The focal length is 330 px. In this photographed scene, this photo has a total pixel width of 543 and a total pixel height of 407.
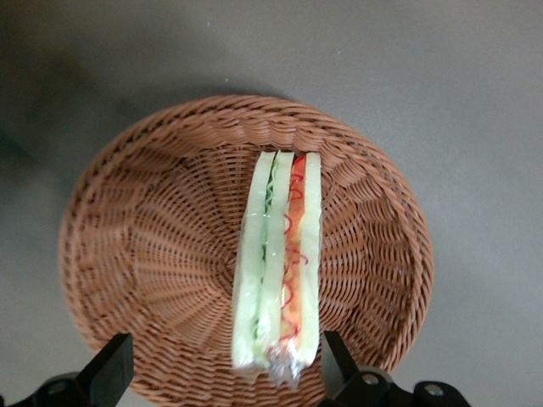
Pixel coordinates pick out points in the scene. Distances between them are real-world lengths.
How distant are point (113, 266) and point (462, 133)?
319mm

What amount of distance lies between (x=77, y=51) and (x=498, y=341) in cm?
47.0

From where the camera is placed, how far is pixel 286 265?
0.203 m

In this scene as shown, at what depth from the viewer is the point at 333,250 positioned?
285 millimetres

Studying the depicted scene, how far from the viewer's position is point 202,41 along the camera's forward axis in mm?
255

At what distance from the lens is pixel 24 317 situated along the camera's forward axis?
33.1 cm

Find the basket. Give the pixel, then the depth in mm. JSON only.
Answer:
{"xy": [161, 253], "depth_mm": 293}

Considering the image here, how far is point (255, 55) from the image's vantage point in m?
0.257

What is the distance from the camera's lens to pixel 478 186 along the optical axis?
287 millimetres

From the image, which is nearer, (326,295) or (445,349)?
(326,295)

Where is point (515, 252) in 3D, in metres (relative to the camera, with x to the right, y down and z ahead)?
(0.225, 0.042, 0.305)

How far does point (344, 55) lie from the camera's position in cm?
25.7

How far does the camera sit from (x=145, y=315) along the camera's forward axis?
31.0cm

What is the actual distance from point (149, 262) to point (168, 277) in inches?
0.85

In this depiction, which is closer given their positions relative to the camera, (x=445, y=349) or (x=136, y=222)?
(x=136, y=222)

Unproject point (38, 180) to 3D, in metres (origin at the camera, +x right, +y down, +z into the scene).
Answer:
(-0.208, -0.024, 0.288)

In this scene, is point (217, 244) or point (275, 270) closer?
point (275, 270)

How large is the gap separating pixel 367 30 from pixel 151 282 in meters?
0.281
